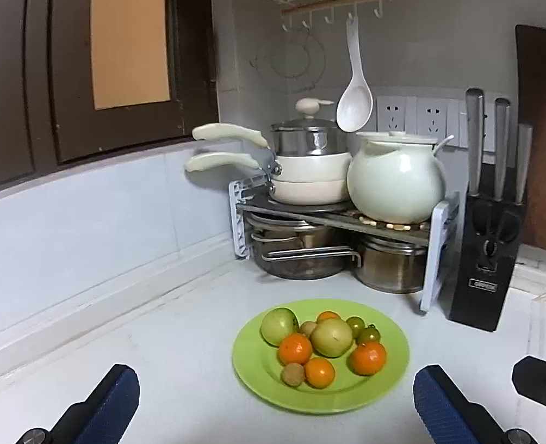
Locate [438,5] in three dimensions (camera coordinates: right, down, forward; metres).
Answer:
(0.300, -0.420, 0.475)

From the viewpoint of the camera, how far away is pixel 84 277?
0.469 meters

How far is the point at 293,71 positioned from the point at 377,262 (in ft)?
1.338

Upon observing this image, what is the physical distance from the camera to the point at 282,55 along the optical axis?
24.57 inches

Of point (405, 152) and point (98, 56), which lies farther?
point (98, 56)

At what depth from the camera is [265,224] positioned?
57.8 centimetres

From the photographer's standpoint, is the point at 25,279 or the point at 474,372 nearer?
the point at 474,372

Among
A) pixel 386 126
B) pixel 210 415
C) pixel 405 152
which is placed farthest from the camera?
pixel 386 126

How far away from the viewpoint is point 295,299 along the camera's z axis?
1.757ft

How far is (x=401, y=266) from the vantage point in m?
0.513

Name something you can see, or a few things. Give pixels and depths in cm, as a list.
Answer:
- white tabletop [182, 338]: 44.7 cm
- black knife block [487, 251]: 38.9 cm
- white pot [395, 186]: 43.9 cm
- metal rack [335, 219]: 52.2 cm

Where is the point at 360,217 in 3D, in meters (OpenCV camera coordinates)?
(0.134, -0.008, 0.507)

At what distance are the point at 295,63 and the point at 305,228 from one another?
340 mm

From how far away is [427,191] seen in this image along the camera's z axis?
0.431 m

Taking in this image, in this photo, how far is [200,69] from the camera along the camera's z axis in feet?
2.141

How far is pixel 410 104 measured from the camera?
57.9cm

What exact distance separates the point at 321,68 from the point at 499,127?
0.393m

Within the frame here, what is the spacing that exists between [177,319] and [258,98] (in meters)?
0.455
